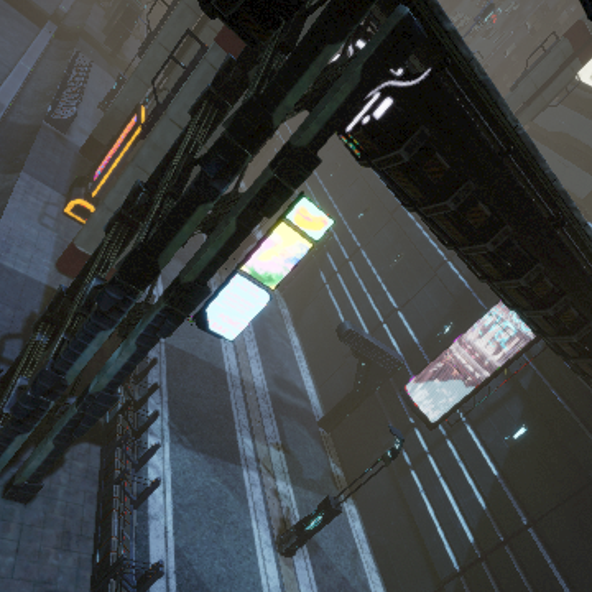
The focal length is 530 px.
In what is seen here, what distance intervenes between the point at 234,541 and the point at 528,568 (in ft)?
28.9

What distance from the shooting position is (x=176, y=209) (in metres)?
8.94

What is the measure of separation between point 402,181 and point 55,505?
10394mm

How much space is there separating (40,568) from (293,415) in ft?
42.9

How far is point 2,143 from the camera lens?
25.9m

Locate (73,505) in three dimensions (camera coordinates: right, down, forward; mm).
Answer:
(-5186, 4990, 12491)

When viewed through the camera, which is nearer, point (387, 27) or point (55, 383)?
point (387, 27)

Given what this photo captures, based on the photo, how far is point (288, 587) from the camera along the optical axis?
14656mm

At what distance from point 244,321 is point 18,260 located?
1136cm

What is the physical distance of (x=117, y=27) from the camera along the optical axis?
4852cm

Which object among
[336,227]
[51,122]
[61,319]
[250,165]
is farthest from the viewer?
[250,165]

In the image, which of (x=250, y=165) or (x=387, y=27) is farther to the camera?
(x=250, y=165)

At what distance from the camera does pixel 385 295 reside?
25746mm

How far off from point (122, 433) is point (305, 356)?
1564 cm

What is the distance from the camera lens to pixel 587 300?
11119 millimetres

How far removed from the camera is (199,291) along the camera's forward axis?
975 centimetres

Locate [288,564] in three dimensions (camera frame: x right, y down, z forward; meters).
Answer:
(-0.23, 8.34, 15.40)

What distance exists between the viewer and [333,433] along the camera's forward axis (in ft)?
79.0

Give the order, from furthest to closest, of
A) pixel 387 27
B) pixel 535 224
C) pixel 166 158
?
pixel 166 158 > pixel 535 224 > pixel 387 27

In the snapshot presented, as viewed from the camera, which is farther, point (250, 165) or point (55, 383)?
point (250, 165)

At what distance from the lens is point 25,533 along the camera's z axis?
11256 millimetres

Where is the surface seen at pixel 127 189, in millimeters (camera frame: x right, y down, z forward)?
(-5282, -3236, 18404)

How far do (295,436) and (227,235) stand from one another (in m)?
14.1
